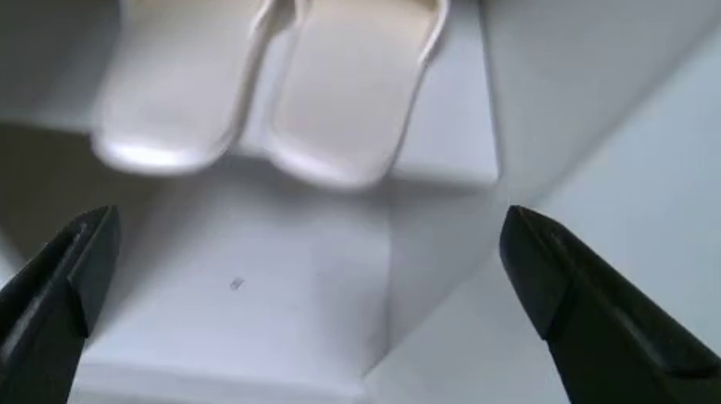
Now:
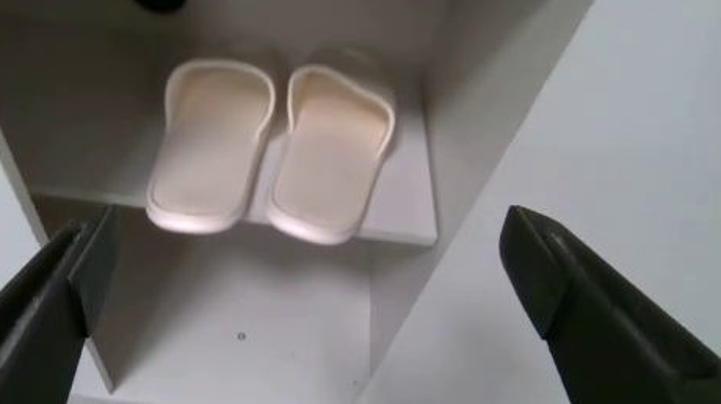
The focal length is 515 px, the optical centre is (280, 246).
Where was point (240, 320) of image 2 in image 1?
[233, 265]
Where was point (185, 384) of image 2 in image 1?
[169, 342]
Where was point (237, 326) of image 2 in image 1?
[229, 272]
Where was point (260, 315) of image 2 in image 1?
[258, 258]
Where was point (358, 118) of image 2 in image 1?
[393, 3]
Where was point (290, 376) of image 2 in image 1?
[293, 331]
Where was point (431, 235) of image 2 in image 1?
[490, 171]
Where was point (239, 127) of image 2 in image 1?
[227, 17]
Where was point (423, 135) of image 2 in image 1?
[479, 28]
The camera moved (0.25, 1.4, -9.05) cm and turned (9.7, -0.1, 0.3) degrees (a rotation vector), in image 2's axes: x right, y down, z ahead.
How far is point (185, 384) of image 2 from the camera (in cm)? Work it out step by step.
Same point in image 1: (169, 342)
Lens distortion: small
With the camera's turn undone = (169, 342) rotated by (-9.7, 0.1, -0.3) degrees = (165, 437)
Shift in y = 437 − 384 = 53 px
Pixels from centre = 437 − 246 = 191 px
Depth = (focal length × move down − pixels from centre × move ahead) / shift = (515 × 1.4 − 191 × (-9.05)) / 53 = (721 − (-1728.55)) / 53 = 2449.55 / 53 = 46.2 cm
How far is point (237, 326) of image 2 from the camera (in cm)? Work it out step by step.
Same point in image 1: (229, 272)
Lens distortion: small
With the camera's turn undone = (229, 272) rotated by (-9.7, 0.1, -0.3) degrees = (229, 361)
Shift in y = 361 − 326 = 35 px
Pixels from centre = 361 − 246 = 115 px
Depth = (focal length × move down − pixels from centre × move ahead) / shift = (515 × 1.4 − 115 × (-9.05)) / 35 = (721 − (-1040.75)) / 35 = 1761.75 / 35 = 50.3 cm
